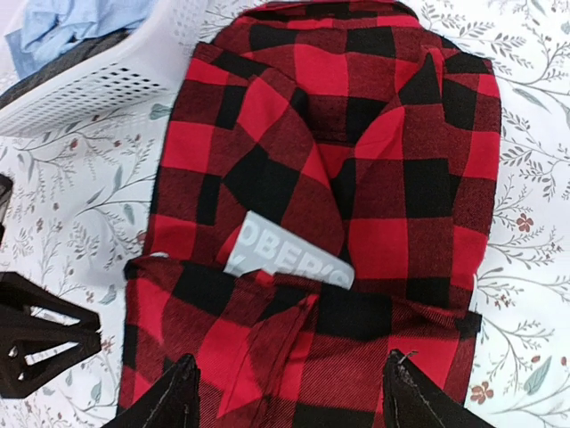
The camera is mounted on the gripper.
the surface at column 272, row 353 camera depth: 0.149 metres
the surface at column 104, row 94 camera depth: 0.221 metres
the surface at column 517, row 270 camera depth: 0.170 metres
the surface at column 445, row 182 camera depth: 0.178 metres
